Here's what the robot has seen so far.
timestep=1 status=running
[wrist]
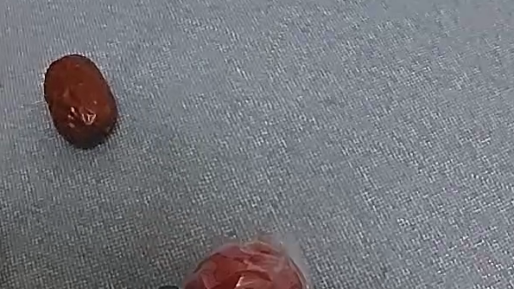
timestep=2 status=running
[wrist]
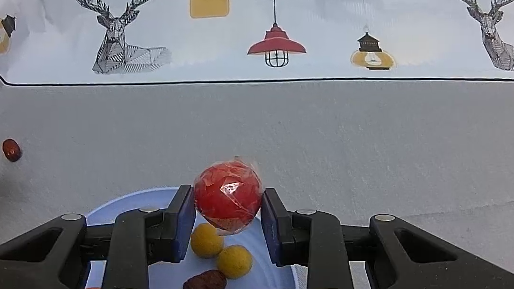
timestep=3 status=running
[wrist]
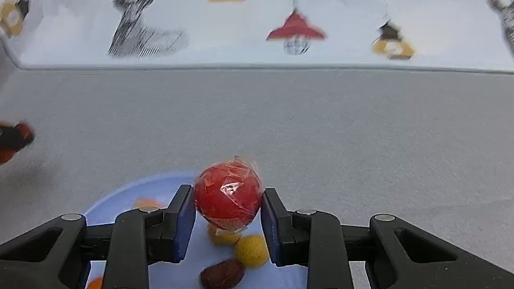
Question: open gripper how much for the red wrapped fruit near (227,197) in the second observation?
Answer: The physical width of the red wrapped fruit near (227,197) in the second observation comes out to 2.7cm.

